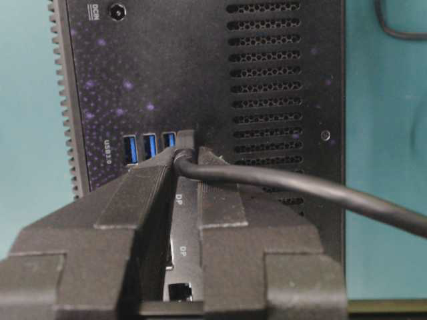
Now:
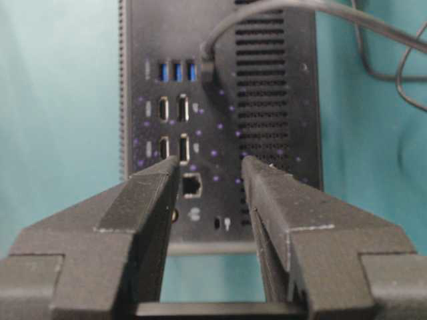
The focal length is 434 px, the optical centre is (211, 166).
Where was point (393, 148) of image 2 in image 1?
[407, 122]
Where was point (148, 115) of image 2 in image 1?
hidden
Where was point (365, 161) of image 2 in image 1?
[373, 138]
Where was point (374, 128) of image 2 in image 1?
[386, 99]
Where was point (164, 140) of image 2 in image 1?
hidden
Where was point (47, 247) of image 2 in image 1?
on the gripper
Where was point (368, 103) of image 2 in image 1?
[382, 69]
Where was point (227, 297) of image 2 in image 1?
hidden
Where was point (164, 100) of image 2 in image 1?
hidden
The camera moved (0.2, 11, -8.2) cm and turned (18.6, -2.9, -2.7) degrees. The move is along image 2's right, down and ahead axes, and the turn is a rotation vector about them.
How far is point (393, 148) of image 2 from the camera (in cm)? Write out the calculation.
Match in image 1: (407, 122)
Lens distortion: small
Without the rotation = (407, 122) rotated by (-18.6, 2.9, 2.7) degrees = (438, 276)
Shift in y = 276 - 148 = 128 px
Pixels from centre = 276 - 166 = 110 px
Depth = (focal length * move down - pixels from centre * move ahead) / shift = (434 * 11 - 110 * (-8.2)) / 128 = (4774 - (-902)) / 128 = 5676 / 128 = 44.3 cm
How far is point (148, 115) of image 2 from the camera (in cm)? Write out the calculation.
Match in image 1: hidden, so can't triangulate
Depth: about 25.2 cm
